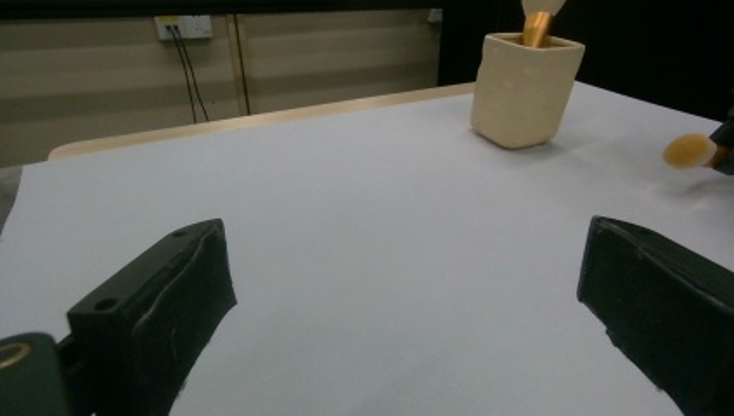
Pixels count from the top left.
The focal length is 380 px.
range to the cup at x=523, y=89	15 inches.
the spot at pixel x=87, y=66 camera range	46 inches.
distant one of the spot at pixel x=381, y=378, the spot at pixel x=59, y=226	The spot at pixel x=59, y=226.
